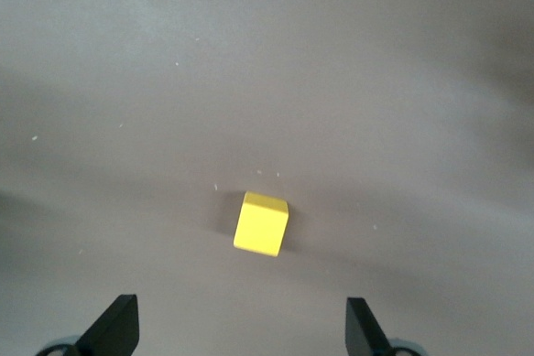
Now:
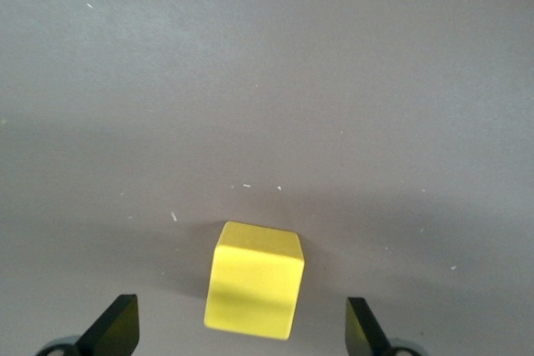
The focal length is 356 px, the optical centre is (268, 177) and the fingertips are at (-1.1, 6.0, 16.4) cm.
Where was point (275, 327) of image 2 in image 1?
[270, 249]
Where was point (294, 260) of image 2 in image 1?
[283, 213]
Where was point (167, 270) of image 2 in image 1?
[210, 218]
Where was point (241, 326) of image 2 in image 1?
[253, 246]
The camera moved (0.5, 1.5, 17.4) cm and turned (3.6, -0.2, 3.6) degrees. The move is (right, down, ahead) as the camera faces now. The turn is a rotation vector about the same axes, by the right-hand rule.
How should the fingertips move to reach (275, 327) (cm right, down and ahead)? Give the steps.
Same point in image 1: (270, 249)
Lens distortion: small
Corrected for the turn = (270, 249) rotated by (-3.6, 0.2, -3.6) degrees = (277, 272)
Disparity in y = 272 - 327 = -55 px
Pixels from centre = 272 - 177 = 95 px
Depth = (focal length · move down - pixels from centre · move ahead) / disparity = (356 · 1.5 - 95 · 17.4) / (-55) = (534 - 1653) / (-55) = -1119 / (-55) = 20.3 cm
Right of the camera = (x - centre x) · depth / focal length = (275 - 268) · 20.3 / 356 = 0.4 cm
Down from the camera = (y - centre y) · depth / focal length = (327 - 177) · 20.3 / 356 = 8.6 cm
Offset = (right, down, depth) - fingertips = (0.4, 8.6, 20.3) - (-1.1, 6.0, 16.4) = (1.5, 2.6, 3.9) cm
Between the fingers? no
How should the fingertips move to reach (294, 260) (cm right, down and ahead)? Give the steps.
Same point in image 1: (283, 213)
Lens distortion: small
Corrected for the turn = (283, 213) rotated by (-3.6, 0.2, -3.6) degrees = (287, 235)
Disparity in y = 235 - 260 = -25 px
Pixels from centre = 235 - 177 = 58 px
Depth = (focal length · move down - pixels from centre · move ahead) / disparity = (356 · 1.5 - 58 · 17.4) / (-25) = (534 - 1009.2) / (-25) = -475.2 / (-25) = 19.0 cm
Right of the camera = (x - centre x) · depth / focal length = (294 - 268) · 19.0 / 356 = 1.4 cm
Down from the camera = (y - centre y) · depth / focal length = (260 - 177) · 19.0 / 356 = 4.4 cm
Offset = (right, down, depth) - fingertips = (1.4, 4.4, 19.0) - (-1.1, 6.0, 16.4) = (2.5, -1.6, 2.6) cm
Between the fingers? no
